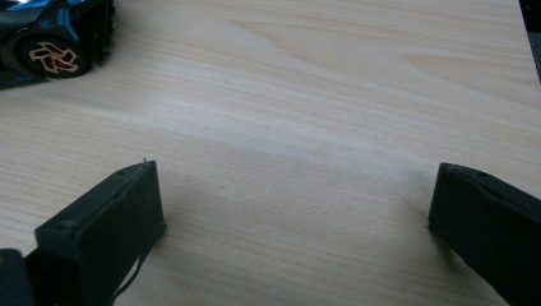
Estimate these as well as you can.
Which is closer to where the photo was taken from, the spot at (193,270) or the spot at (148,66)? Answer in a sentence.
That would be the spot at (193,270).
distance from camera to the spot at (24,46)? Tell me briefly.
About 109 mm from the camera.
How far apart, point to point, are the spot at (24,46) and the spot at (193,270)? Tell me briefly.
Looks like 110 mm.
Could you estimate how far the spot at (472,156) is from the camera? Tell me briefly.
111 mm or so.
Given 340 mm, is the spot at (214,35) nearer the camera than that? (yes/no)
Yes
